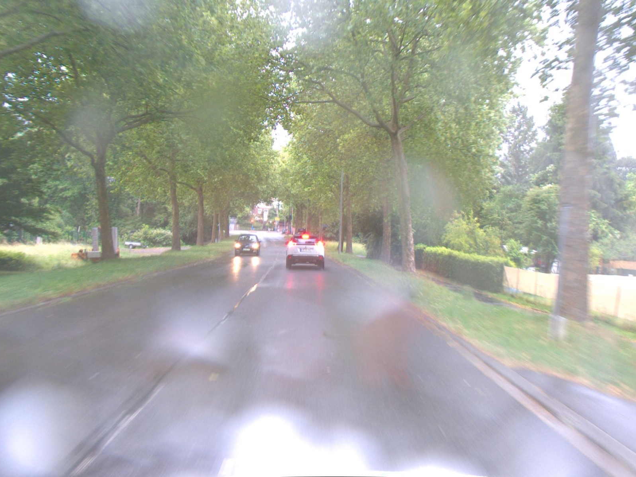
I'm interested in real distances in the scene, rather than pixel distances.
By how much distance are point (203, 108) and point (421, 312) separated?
21438 mm

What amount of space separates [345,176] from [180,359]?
48.2 meters

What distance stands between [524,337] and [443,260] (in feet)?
129

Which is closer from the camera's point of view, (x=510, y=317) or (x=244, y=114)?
(x=510, y=317)

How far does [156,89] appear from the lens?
21.9 m

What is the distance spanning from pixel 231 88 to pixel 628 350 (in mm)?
19856

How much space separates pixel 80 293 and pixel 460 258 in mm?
31624

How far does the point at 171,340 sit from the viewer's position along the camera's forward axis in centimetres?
909

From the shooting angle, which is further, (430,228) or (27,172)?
(430,228)

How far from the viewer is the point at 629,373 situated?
24.1 feet

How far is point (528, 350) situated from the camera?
8181mm

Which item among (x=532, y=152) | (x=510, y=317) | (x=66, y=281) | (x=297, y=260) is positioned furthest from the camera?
(x=532, y=152)

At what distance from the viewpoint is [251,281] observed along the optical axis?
65.0 feet

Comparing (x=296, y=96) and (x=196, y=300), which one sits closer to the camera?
(x=196, y=300)

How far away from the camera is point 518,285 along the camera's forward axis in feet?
105

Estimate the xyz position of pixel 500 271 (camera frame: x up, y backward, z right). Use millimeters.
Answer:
(-1712, -34623, 9892)

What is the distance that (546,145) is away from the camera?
63.0 meters

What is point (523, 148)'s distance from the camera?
7388 centimetres

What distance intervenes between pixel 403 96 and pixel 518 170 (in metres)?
51.0

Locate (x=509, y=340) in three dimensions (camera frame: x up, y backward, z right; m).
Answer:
(-1.32, -8.72, 2.62)

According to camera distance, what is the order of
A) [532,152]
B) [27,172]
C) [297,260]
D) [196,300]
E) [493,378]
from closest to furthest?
[493,378] < [196,300] < [297,260] < [27,172] < [532,152]

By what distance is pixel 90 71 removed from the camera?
16.0m

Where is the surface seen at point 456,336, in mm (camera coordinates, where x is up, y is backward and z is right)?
(-1421, -9727, 2099)
